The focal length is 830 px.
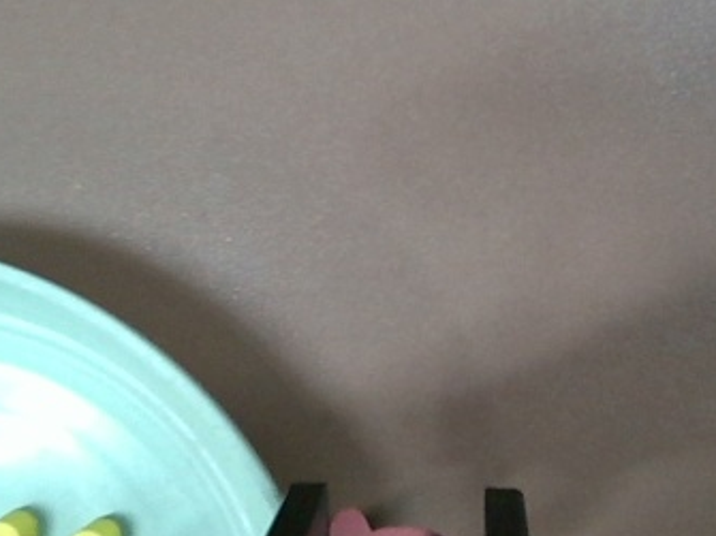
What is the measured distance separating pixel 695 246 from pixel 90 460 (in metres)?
0.152

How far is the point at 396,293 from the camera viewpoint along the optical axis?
198 millimetres

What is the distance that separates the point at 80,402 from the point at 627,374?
13.0 centimetres

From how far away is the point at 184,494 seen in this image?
20.2cm

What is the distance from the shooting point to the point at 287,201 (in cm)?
19.9

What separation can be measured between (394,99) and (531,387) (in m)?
0.076

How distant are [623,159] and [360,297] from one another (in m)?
0.070

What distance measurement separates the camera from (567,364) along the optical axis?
194 millimetres

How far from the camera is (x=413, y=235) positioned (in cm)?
19.6

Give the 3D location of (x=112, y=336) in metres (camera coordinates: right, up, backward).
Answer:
(-0.053, -0.015, -0.189)

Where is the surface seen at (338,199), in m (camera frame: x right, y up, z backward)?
(-0.004, 0.016, -0.198)

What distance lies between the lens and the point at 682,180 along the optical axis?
18.7cm

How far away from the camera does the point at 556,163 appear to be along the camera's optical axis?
7.50 inches

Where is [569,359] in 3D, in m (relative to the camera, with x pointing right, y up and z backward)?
(0.051, -0.022, -0.194)

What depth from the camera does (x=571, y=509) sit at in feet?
0.646

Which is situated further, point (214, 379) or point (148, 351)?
point (214, 379)

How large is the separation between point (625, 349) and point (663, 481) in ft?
0.111

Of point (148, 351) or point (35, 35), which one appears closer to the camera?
point (148, 351)

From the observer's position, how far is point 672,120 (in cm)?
18.6

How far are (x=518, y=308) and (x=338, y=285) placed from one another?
4.3 cm
